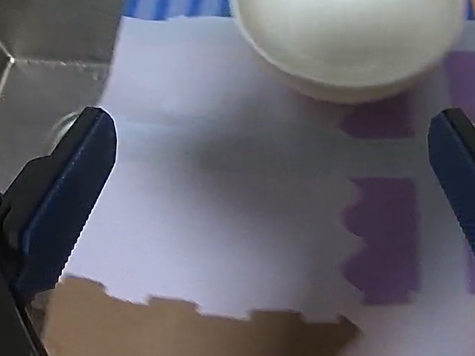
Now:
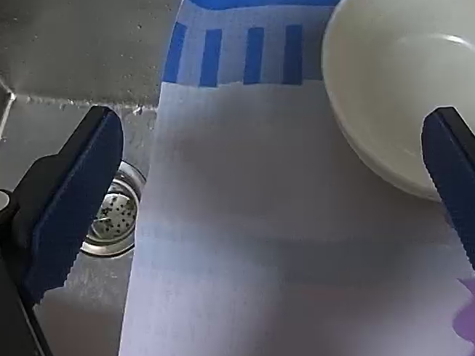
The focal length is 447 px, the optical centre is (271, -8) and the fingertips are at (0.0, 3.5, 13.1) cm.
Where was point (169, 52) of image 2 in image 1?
out of view
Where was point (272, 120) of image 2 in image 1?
[210, 46]
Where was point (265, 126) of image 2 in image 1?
[204, 50]
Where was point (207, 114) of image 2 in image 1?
[158, 42]
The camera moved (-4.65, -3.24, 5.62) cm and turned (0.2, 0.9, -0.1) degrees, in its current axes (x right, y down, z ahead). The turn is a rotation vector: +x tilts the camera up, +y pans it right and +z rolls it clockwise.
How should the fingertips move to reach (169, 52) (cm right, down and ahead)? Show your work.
Same point in image 1: out of view, so can't triangulate
Depth ≈ 25.4 cm
Right of the camera = (x − centre x) × depth / focal length = (169 − 271) × 25.4 / 447 = -5.8 cm
Down from the camera = (y − centre y) × depth / focal length = (52 − (-8)) × 25.4 / 447 = 3.4 cm
Offset = (right, down, depth) − fingertips = (-5.8, 3.4, 25.4) − (0.0, 3.5, 13.1) = (-5.8, -0.1, 12.3) cm
Between the fingers? no
